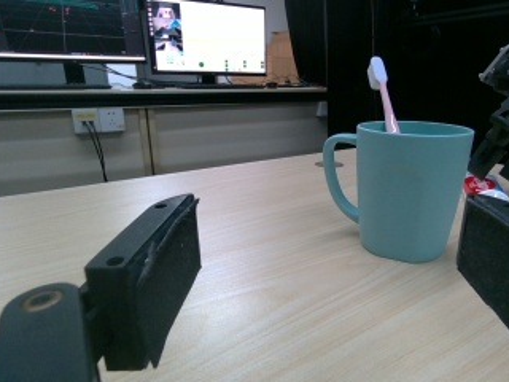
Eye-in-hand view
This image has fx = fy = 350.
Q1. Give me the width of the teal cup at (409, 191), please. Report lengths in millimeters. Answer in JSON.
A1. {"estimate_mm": 108}

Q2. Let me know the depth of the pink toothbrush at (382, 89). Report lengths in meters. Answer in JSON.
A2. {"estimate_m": 0.317}

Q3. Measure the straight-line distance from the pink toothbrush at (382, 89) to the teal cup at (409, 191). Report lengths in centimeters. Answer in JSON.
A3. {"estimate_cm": 11.7}

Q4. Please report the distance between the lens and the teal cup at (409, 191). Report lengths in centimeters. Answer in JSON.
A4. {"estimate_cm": 24.6}

